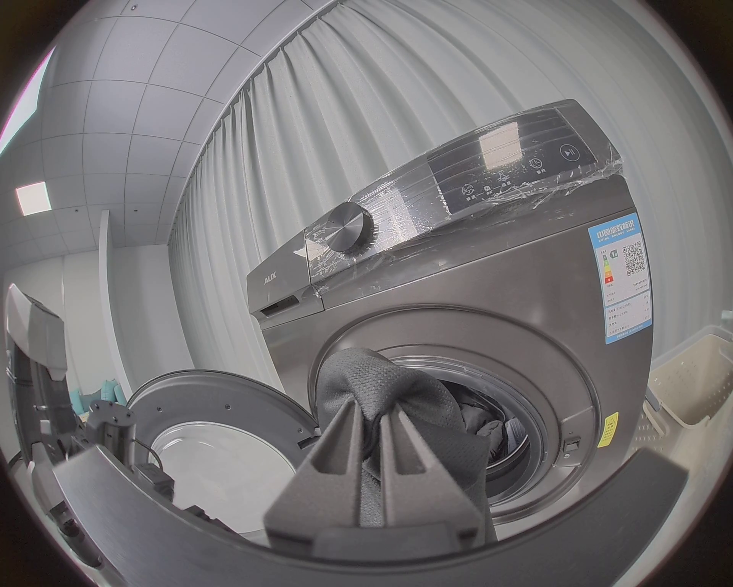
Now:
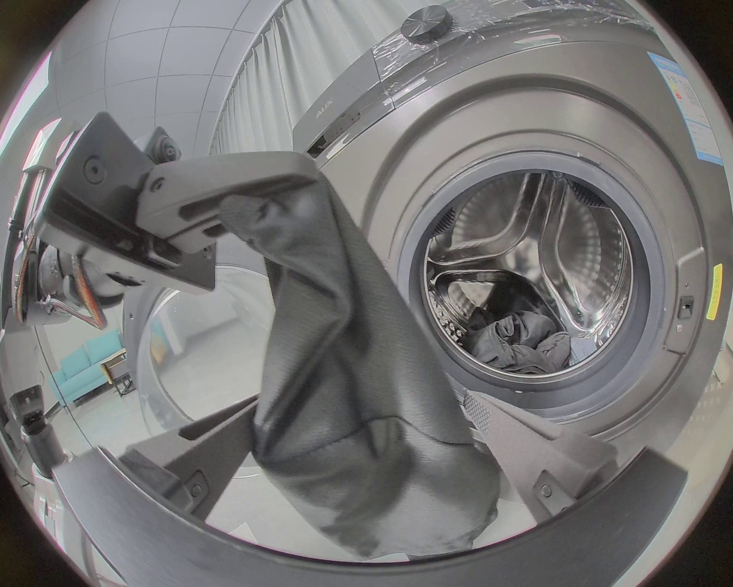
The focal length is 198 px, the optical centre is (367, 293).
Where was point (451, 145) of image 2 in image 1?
[368, 347]
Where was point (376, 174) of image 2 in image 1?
[316, 353]
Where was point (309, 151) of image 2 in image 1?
[263, 311]
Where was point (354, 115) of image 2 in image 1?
[294, 299]
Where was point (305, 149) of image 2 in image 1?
[258, 309]
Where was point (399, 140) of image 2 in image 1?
[330, 335]
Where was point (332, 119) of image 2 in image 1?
[277, 297]
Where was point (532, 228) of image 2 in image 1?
hidden
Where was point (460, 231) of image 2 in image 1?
hidden
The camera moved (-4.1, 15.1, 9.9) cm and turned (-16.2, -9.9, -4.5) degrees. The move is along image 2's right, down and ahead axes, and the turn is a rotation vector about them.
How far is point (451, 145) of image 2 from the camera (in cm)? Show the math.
Same point in image 1: (368, 347)
Lens distortion: too large to triangulate
Depth by eye ≈ 16.7 cm
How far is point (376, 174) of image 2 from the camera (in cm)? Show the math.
Same point in image 1: (316, 353)
Lens distortion: too large to triangulate
Depth by eye ≈ 22.8 cm
